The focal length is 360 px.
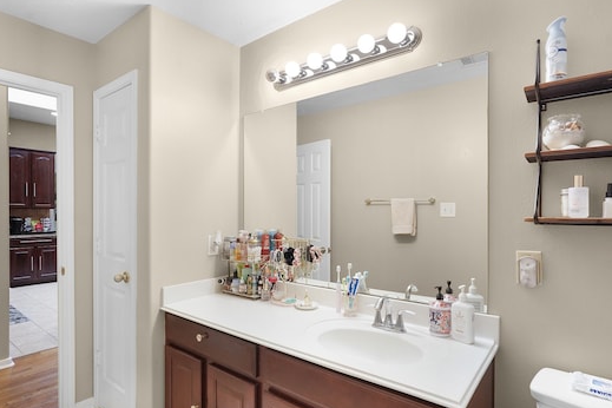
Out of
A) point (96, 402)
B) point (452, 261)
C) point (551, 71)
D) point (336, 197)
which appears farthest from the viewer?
point (96, 402)

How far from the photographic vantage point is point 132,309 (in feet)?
6.55

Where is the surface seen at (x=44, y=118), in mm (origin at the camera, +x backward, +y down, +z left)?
(-5764, -1336, 4116)

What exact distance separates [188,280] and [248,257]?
0.37 meters

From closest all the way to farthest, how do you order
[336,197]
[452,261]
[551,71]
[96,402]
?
[551,71] < [452,261] < [336,197] < [96,402]

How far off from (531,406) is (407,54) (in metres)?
1.52

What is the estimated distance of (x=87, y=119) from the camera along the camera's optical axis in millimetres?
2330

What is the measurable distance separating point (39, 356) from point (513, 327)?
366cm

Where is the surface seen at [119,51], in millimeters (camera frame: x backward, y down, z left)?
(-2156, -886, 1086)

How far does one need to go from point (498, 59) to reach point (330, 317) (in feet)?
4.29

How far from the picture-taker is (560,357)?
1.29 m

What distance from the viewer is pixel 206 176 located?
7.18 feet

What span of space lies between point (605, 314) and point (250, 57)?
220cm

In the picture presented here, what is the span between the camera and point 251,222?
2.32m

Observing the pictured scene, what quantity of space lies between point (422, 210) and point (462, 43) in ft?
2.34

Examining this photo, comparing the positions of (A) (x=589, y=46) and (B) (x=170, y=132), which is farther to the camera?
(B) (x=170, y=132)

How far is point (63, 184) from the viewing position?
224 centimetres

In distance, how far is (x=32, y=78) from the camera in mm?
2108

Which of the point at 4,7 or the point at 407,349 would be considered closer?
the point at 407,349

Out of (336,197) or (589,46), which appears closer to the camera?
(589,46)

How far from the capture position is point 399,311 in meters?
1.61

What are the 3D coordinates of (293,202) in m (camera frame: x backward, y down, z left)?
(-2.12, -0.01, 0.08)

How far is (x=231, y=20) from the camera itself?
2.10 meters
